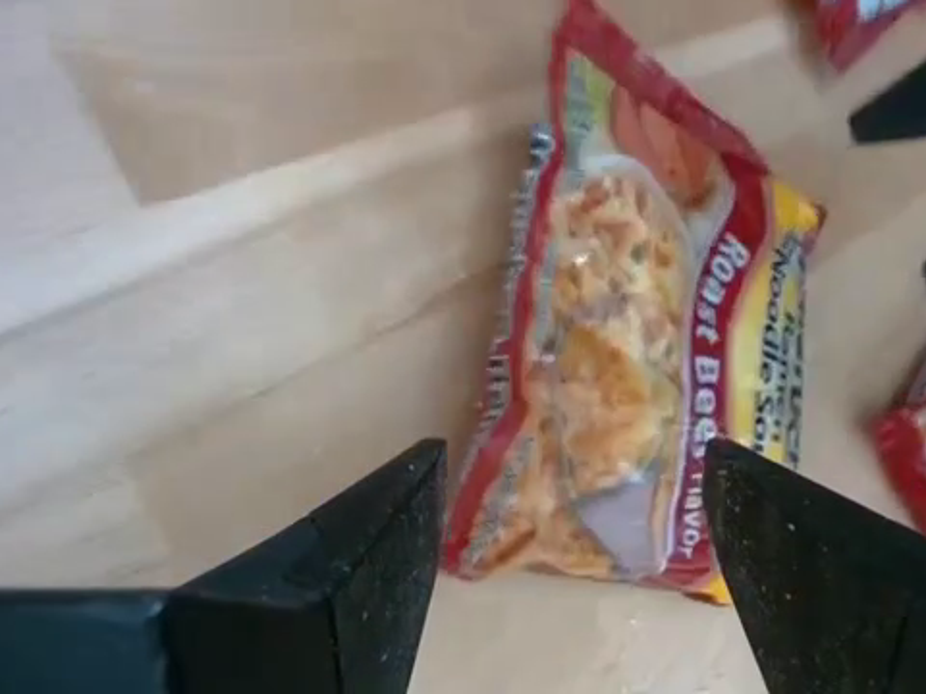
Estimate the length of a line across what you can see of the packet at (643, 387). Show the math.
Real span ≈ 13.2 cm
Opposite edges: (601, 579), (706, 109)
Apparent span = sqrt((706 - 601)^2 + (579 - 109)^2) = 482 px
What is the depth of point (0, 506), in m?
0.118
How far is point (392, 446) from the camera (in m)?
0.156
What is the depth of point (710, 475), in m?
0.103
